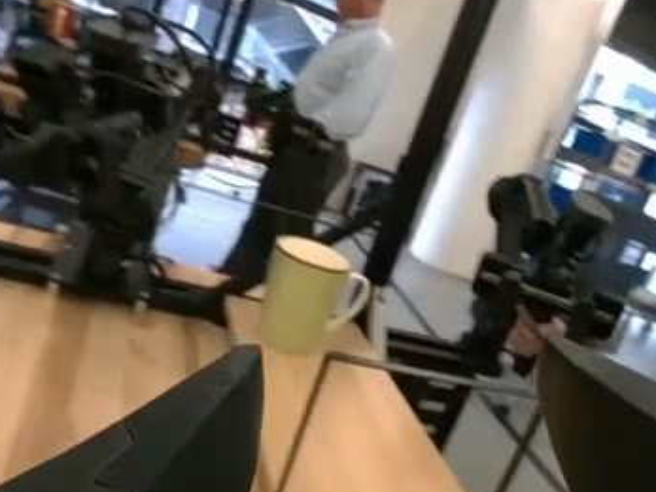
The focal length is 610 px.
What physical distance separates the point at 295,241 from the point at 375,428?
0.807ft

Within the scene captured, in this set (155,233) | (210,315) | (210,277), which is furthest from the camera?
(210,277)

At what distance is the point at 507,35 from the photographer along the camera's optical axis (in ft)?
13.24

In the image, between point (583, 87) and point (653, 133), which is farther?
point (653, 133)

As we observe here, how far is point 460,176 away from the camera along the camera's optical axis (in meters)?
4.21

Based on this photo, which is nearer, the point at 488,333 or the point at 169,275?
the point at 169,275

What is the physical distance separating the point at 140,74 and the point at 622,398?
24.99 inches

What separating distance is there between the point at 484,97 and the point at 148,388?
385.7cm

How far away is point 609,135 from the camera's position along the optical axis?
4.70 meters

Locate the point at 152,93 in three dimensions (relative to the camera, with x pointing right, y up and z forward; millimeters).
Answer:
(-187, 162, 661)

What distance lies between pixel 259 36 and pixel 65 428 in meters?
3.80

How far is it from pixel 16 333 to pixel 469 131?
3.83 m

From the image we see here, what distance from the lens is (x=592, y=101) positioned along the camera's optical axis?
184.83 inches

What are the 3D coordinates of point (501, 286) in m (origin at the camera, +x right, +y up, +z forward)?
(0.274, -0.064, 0.958)

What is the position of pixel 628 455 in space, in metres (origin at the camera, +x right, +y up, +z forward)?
(0.039, -0.027, 0.077)

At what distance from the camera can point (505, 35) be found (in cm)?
403.4

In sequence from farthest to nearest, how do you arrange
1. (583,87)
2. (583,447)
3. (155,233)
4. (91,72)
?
(583,87)
(155,233)
(91,72)
(583,447)

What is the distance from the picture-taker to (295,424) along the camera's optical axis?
1.942 feet

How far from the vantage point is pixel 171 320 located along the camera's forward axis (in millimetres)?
821

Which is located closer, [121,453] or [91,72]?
[121,453]

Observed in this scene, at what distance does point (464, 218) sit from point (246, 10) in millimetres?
1996

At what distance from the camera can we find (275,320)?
730mm

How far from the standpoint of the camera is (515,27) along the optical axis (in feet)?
13.21
